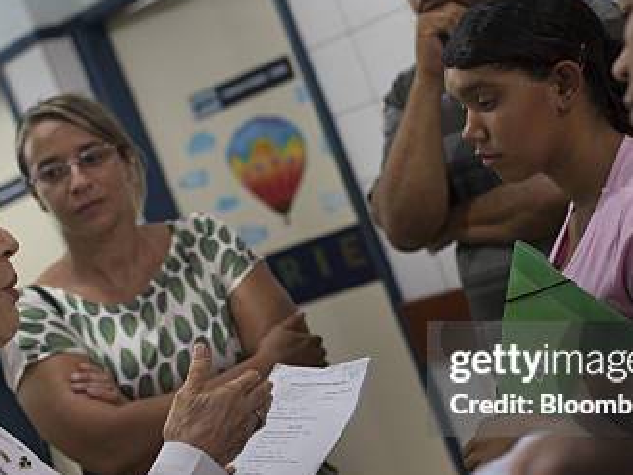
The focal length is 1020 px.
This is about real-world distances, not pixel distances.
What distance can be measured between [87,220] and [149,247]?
5.3 inches

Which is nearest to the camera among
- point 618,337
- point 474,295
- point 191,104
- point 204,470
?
point 618,337

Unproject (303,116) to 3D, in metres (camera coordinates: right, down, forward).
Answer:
(-0.05, -0.46, 3.88)

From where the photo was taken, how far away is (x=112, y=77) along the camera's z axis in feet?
14.2

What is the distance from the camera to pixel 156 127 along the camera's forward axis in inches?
169

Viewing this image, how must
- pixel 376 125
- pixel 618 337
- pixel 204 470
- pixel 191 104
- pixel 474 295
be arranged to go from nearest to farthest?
1. pixel 618 337
2. pixel 204 470
3. pixel 474 295
4. pixel 376 125
5. pixel 191 104

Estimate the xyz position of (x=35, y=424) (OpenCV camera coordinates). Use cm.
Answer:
(-51, 34, 186)

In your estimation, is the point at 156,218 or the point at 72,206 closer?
the point at 72,206

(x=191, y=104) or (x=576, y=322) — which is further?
(x=191, y=104)

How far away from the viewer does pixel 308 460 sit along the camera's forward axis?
1.40 meters

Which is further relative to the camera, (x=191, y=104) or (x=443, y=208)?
(x=191, y=104)

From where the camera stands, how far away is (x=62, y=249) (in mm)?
4517

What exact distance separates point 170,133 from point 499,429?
3.59m

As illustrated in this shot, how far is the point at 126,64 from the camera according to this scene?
434 cm

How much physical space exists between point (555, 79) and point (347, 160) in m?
2.27

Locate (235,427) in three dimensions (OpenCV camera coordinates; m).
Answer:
(-0.11, 0.27, 1.42)

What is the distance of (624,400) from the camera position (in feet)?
2.20

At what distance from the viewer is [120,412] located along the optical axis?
178 centimetres

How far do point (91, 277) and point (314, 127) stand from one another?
1944 millimetres

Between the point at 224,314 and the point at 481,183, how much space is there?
0.58m

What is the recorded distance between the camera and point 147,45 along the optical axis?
4.23m

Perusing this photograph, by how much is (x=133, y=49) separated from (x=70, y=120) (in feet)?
7.46

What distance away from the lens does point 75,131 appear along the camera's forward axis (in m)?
2.10
